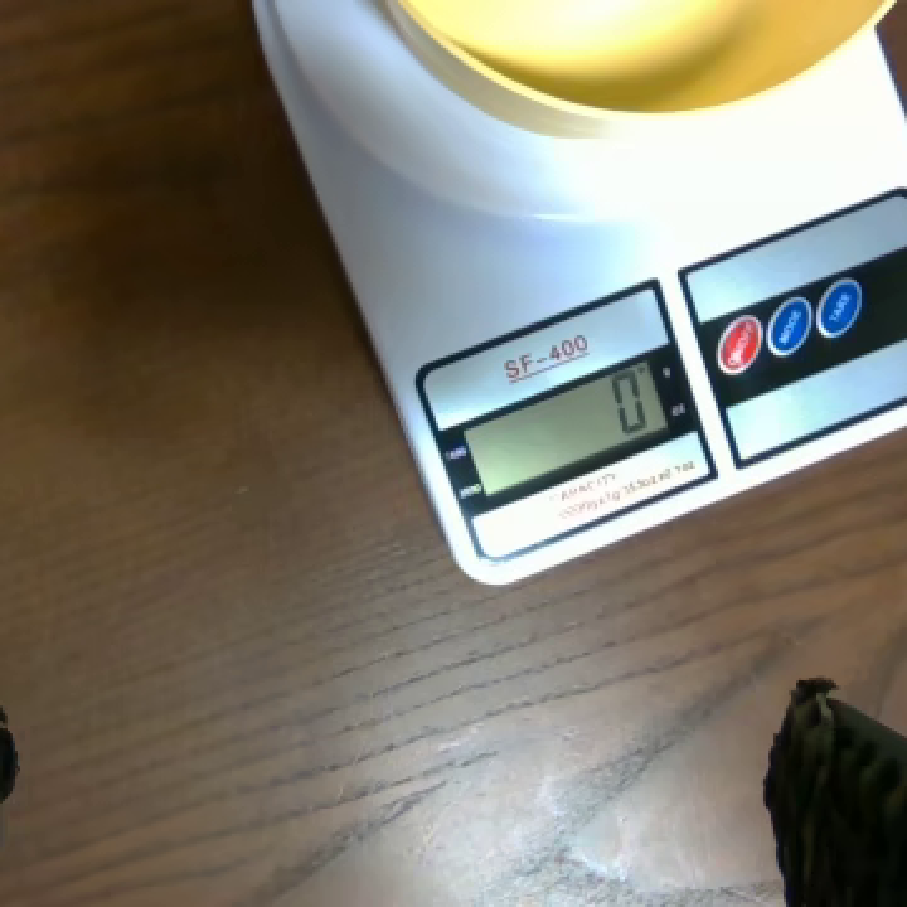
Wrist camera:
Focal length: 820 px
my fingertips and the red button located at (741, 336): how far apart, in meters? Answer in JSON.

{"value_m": 0.162}

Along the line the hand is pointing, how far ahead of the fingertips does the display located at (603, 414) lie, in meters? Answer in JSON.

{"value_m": 0.125}

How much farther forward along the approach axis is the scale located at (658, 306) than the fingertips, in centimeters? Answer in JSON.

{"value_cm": 13.5}

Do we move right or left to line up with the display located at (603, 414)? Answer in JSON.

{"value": "right"}

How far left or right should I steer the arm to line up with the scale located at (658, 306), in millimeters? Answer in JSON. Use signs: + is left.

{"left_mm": -67}

